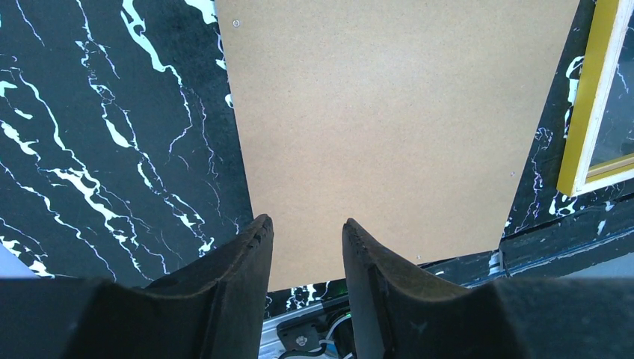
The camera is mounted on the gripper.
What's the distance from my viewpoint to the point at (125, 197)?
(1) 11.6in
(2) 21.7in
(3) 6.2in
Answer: 1
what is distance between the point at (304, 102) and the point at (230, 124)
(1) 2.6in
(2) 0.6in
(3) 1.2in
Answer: 1
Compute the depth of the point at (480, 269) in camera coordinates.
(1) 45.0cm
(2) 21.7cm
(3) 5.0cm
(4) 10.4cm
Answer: 1
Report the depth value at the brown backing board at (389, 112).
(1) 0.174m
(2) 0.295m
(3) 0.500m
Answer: 2
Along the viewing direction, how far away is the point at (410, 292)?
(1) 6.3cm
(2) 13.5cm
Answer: 1
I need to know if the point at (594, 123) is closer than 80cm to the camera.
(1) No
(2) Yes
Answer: 2
